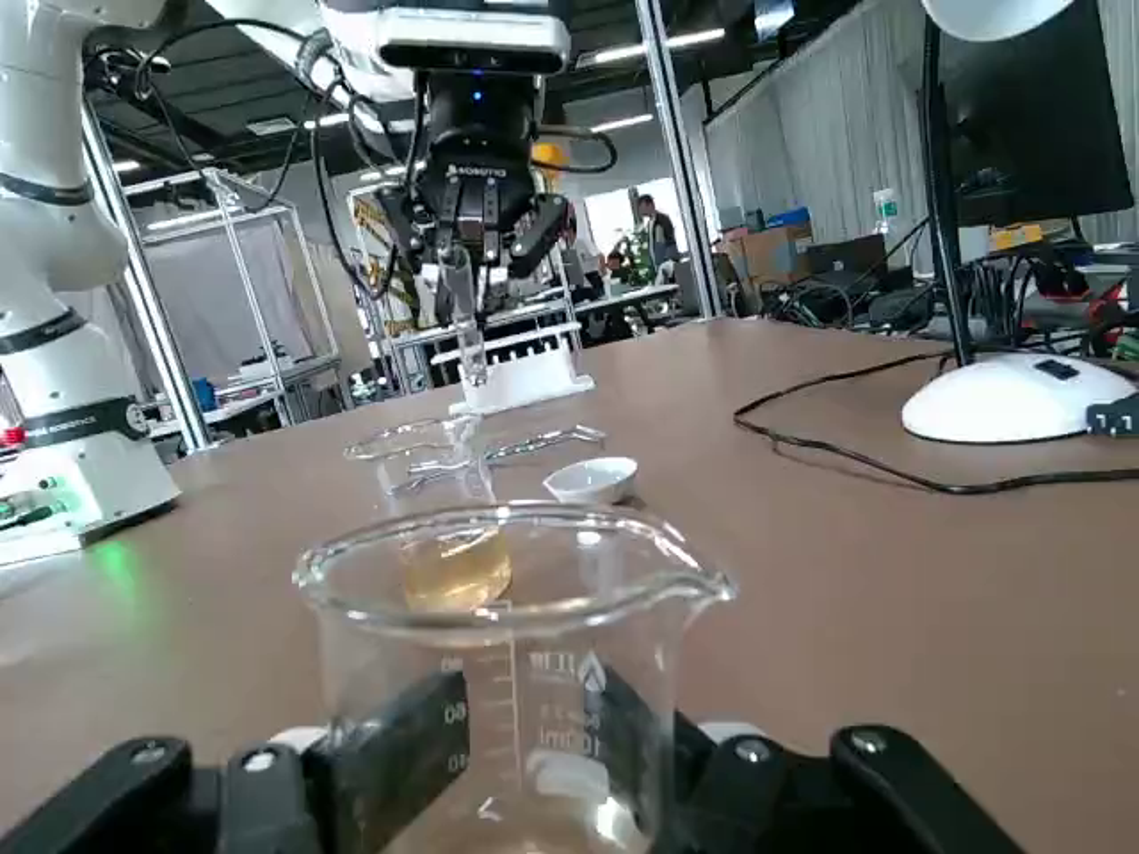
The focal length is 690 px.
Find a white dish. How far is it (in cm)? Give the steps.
Location: (591, 481)
Edge pixels: (545, 480), (632, 480)
Size in pixels = 632 - 545 = 87 px
True size: about 6.5 cm
Depth = focal length * true size / size in pixels = 690 * 6.5 / 87 = 51.6 cm
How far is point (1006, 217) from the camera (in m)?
1.061
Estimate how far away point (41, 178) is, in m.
0.750
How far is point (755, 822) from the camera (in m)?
0.098
